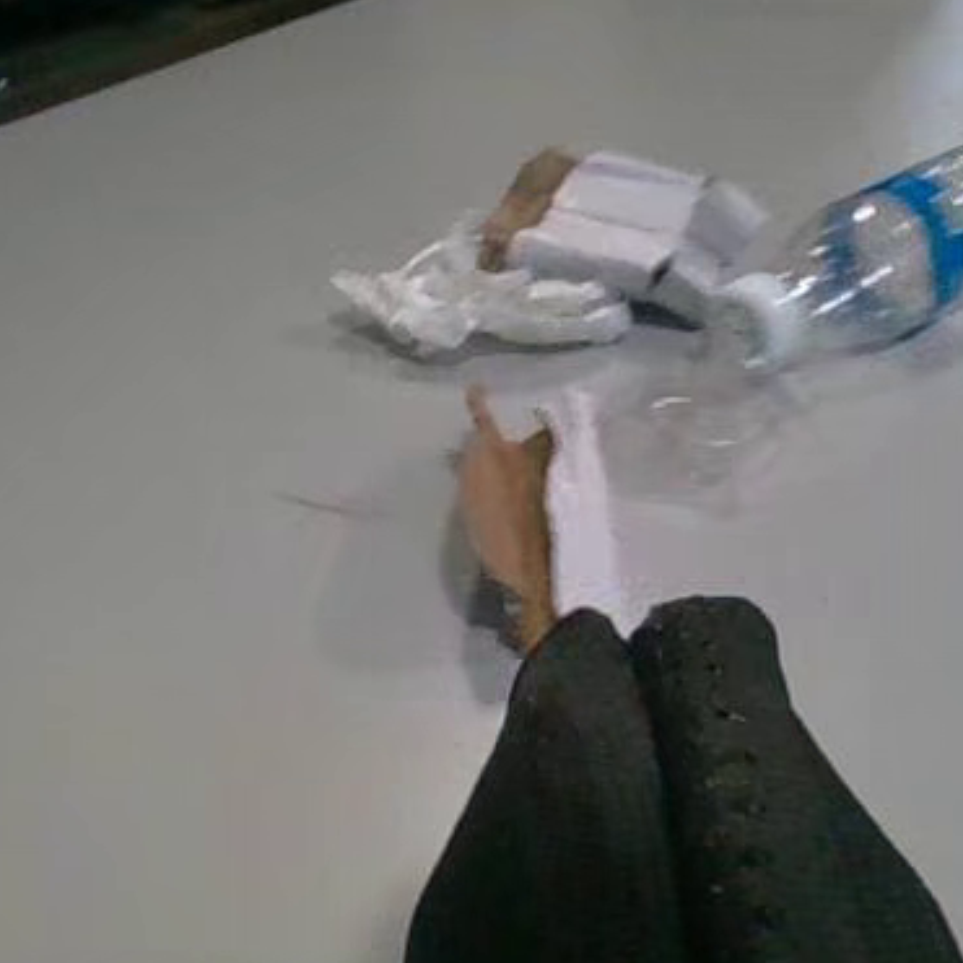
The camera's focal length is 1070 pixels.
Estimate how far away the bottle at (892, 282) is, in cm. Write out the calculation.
Physical size ≈ 5.0 cm
Edge pixels: (850, 198), (916, 330)
Apparent size = √((916 − 850)² + (330 − 198)²) = 148 px
Depth = focal length × physical size ÷ apparent size = 1070 × 5.0 ÷ 148 = 36.1 cm
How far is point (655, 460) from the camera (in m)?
0.31
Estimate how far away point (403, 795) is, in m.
0.21
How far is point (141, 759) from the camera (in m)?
0.23
